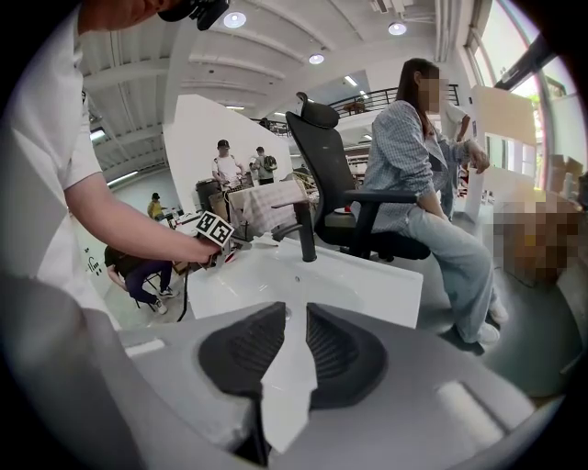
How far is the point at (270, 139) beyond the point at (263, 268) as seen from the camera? Looks like 392.2 cm.
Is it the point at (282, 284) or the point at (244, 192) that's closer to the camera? Looks like the point at (282, 284).
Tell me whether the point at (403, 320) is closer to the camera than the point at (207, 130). yes
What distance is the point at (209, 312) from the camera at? Roughly 28.3 cm from the viewpoint.
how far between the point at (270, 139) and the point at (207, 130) They're about 231.3 cm apart.
